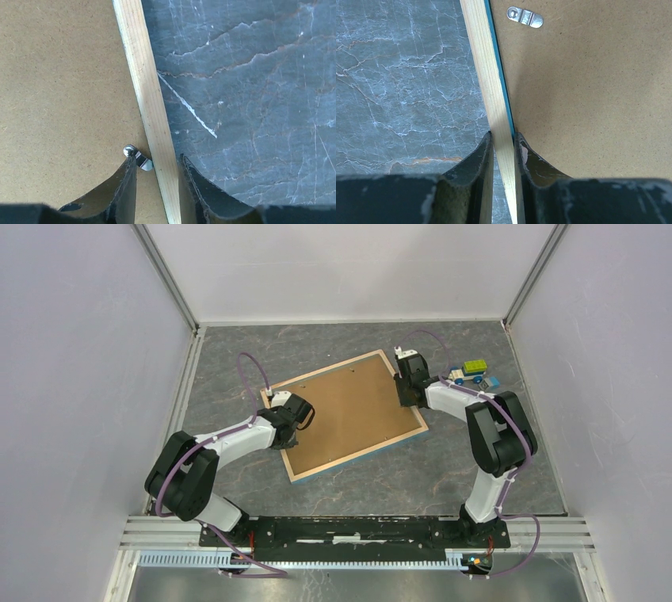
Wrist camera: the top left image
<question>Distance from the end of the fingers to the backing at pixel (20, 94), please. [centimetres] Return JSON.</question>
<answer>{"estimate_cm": 9.0}</answer>
